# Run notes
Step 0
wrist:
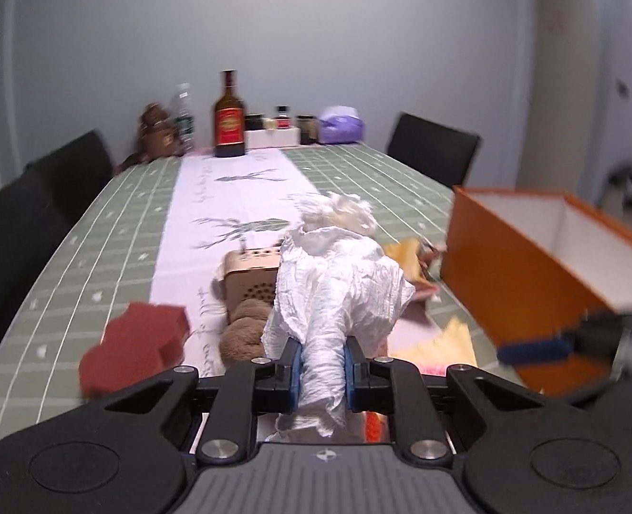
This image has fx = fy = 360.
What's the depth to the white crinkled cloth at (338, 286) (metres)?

0.158

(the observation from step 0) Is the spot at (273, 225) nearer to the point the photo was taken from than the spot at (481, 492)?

No.

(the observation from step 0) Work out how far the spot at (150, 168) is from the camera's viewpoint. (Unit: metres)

0.887

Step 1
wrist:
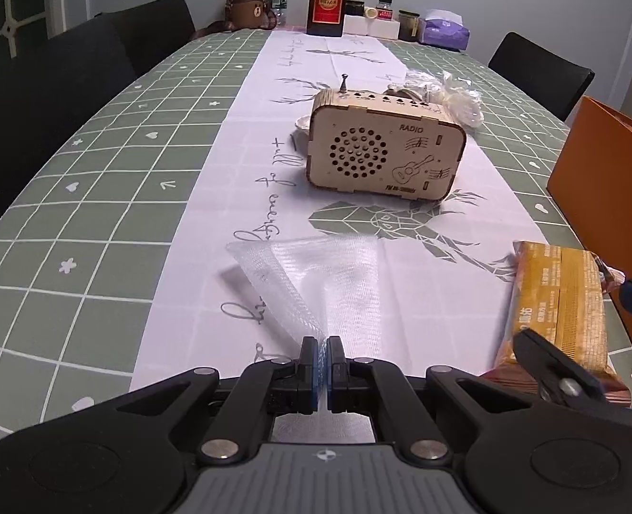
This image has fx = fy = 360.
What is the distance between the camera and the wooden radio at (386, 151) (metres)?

0.250

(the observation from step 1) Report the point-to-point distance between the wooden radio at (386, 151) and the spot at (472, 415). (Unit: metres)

0.216

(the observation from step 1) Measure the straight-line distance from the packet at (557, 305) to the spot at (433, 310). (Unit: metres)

0.075

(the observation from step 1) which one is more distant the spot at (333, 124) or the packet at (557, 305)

spot at (333, 124)

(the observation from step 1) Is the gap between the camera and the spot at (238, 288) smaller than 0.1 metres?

No.

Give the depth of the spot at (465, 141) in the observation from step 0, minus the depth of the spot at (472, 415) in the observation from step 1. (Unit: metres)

0.716

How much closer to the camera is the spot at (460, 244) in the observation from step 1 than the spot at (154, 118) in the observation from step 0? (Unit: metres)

0.688

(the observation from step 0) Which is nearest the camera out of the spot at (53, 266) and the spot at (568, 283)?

spot at (568, 283)

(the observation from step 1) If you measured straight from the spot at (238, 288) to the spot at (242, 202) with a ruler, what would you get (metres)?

0.085

